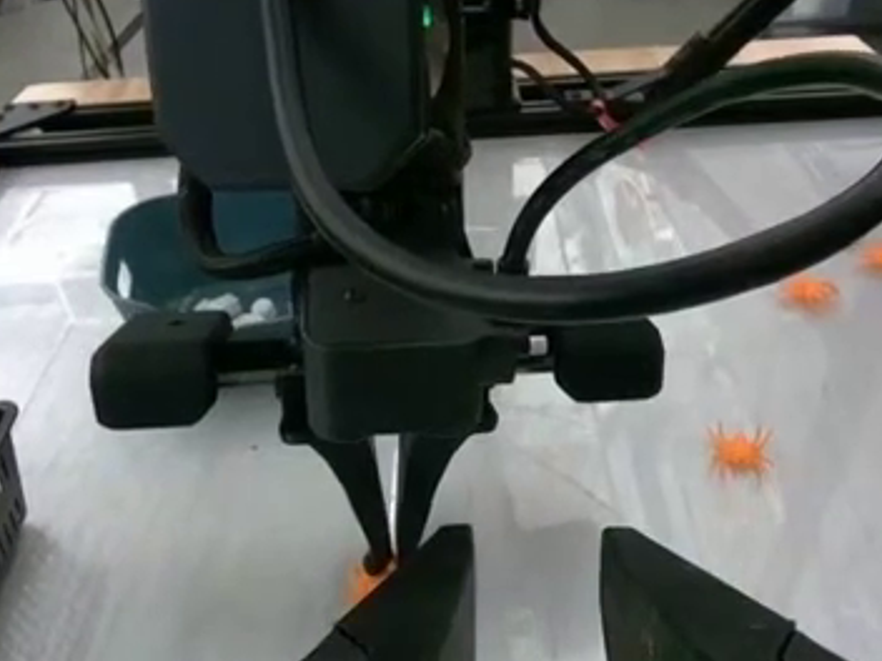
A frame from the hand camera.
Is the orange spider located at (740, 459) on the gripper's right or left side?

Right

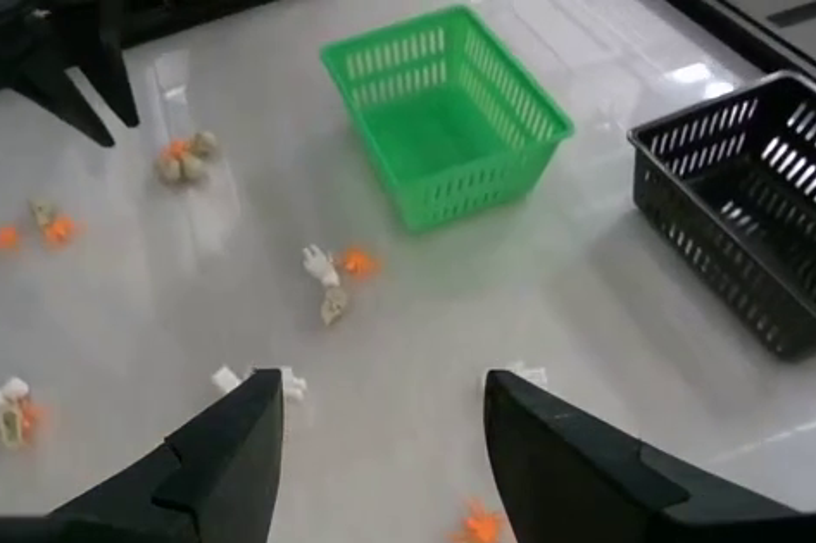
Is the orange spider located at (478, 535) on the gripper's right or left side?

Right

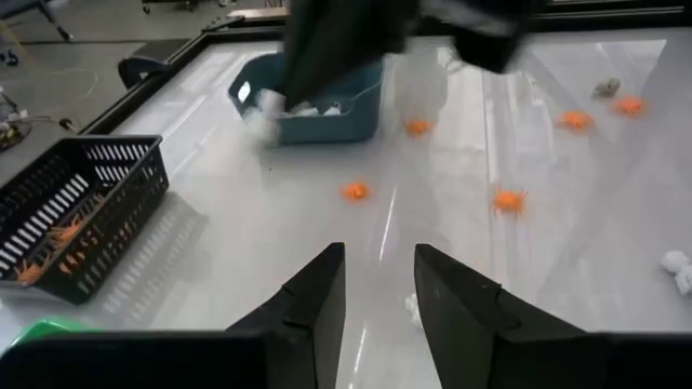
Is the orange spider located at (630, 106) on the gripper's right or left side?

Right

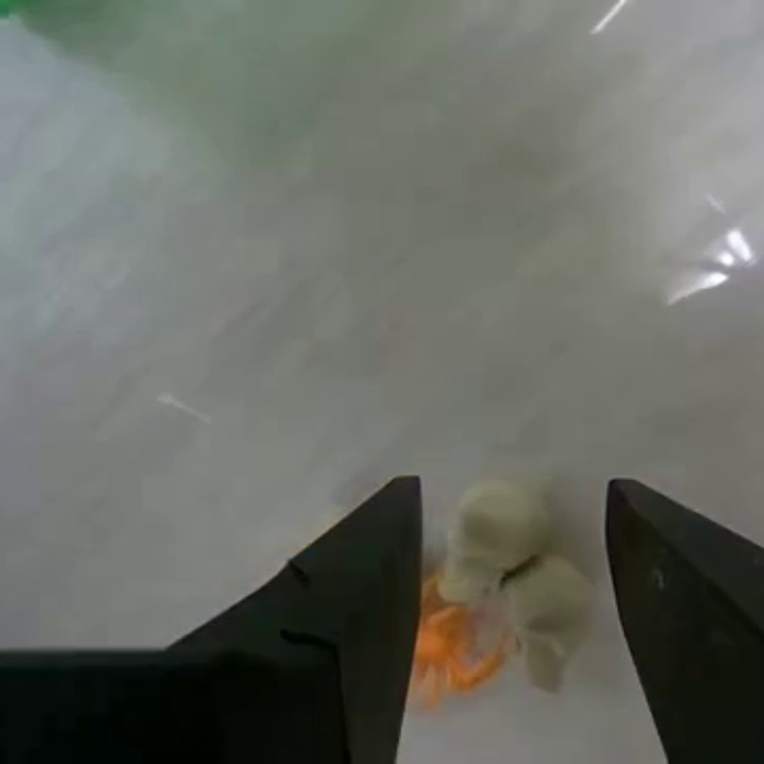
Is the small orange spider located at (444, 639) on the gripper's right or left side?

Left

